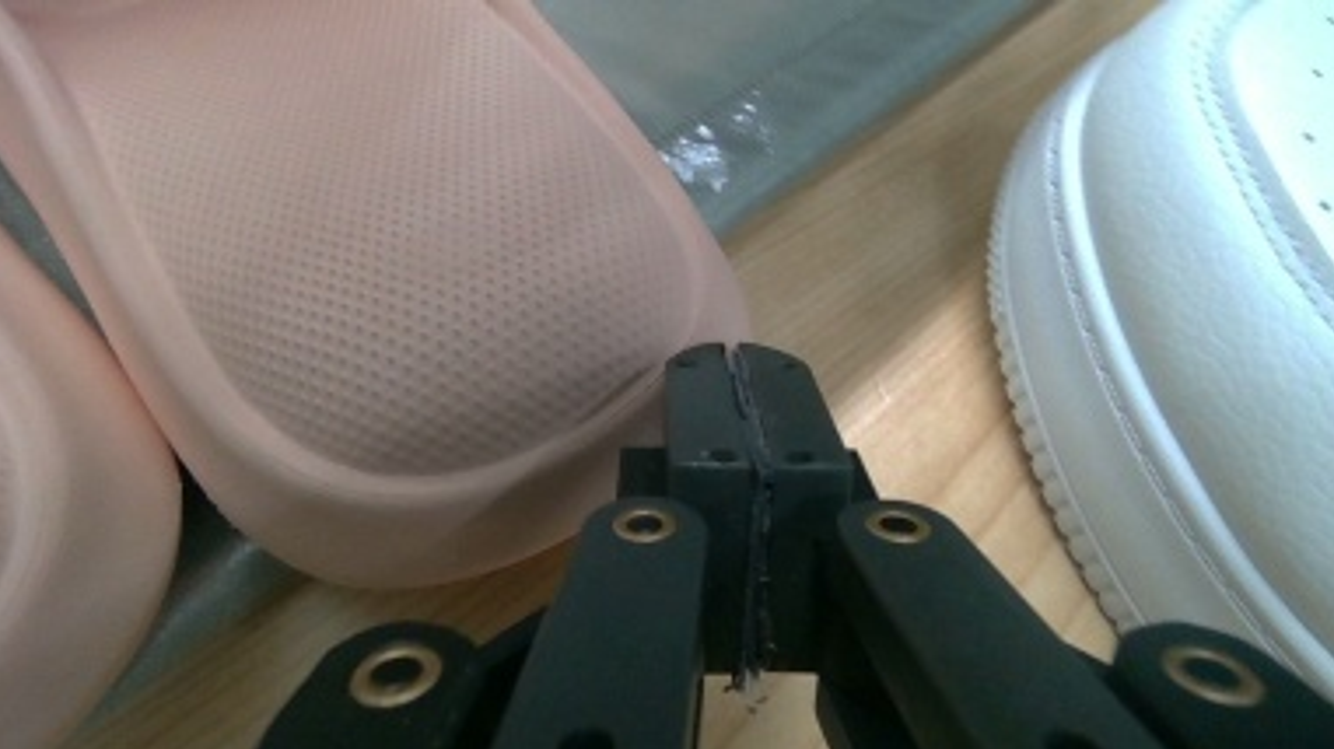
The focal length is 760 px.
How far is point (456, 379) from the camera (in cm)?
10.7
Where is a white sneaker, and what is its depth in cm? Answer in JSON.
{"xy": [1206, 243], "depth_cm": 11.4}
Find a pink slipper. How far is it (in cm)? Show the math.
Pixel: (386, 246)
Endpoints: (119, 357), (574, 62)
Span in pixels = √((574 − 119)² + (357 − 62)²) = 542 px
Real span ≈ 8.6 cm
Depth = focal length × real span / span in pixels = 760 × 8.6 / 542 = 12.1 cm
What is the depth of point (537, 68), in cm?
13.4
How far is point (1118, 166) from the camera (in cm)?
12.8
